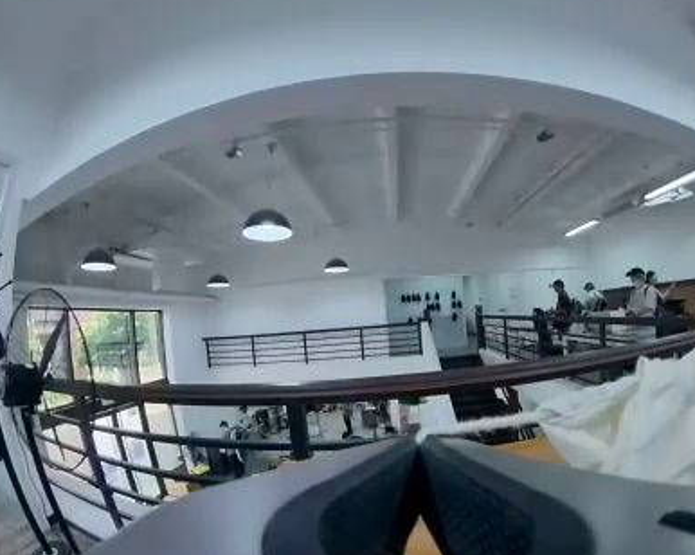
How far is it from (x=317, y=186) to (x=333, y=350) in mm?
3912

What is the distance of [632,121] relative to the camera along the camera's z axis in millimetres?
833

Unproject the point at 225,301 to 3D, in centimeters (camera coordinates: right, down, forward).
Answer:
(-329.3, 60.2, 731.1)

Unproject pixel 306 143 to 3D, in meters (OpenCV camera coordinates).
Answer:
(-0.620, -1.890, 3.772)

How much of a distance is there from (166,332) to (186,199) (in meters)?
3.694

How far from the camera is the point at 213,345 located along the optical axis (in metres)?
7.231

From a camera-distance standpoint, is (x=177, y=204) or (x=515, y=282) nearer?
(x=177, y=204)

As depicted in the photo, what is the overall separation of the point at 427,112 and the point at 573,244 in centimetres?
540.0

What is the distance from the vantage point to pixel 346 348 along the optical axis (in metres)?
6.718

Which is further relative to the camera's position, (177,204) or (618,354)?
(177,204)

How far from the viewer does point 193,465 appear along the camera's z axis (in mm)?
6055

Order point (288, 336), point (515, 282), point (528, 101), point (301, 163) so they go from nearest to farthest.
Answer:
point (528, 101)
point (301, 163)
point (515, 282)
point (288, 336)

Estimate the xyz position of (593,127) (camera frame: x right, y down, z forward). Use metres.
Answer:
(3.172, -2.235, 2.525)

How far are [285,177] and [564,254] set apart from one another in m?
6.572

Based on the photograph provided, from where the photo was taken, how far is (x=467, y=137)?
3.505 meters

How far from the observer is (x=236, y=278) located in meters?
7.030

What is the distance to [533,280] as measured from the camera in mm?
5651

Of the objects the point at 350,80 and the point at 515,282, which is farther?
the point at 515,282

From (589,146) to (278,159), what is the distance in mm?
4576

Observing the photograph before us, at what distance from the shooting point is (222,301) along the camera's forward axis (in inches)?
288.49

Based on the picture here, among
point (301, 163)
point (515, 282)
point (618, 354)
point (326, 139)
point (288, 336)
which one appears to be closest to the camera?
point (618, 354)

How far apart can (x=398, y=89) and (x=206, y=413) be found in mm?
7971

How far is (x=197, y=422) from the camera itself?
639.6cm
